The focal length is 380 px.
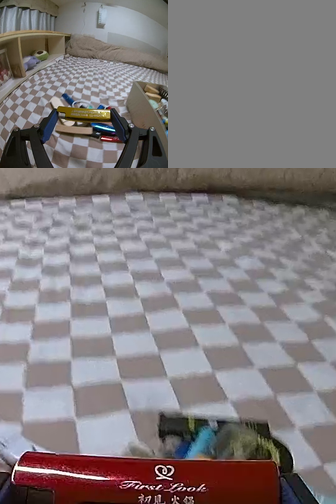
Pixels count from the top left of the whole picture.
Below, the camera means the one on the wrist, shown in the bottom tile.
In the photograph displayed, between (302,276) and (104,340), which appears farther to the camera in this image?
(302,276)

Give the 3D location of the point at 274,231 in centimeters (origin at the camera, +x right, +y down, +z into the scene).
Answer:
(20.7, -20.6, 71.0)

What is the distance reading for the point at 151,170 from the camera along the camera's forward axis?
0.86m

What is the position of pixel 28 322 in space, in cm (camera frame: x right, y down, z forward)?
(-14.3, -1.6, 37.8)

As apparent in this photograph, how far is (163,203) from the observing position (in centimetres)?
83.3

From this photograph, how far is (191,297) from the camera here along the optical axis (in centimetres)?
44.4

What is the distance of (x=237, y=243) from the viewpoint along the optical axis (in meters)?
0.63

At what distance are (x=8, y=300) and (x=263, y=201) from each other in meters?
0.73

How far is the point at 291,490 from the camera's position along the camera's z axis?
0.303 ft

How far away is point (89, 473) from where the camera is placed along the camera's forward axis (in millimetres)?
100

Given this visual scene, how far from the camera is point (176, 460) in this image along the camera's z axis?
0.344 feet

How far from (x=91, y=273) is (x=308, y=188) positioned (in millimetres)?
695

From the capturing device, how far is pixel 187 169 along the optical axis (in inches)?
34.11

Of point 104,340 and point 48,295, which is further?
point 48,295

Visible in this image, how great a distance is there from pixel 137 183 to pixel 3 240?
0.41m

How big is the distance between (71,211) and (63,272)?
328mm

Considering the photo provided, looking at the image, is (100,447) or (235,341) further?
(235,341)
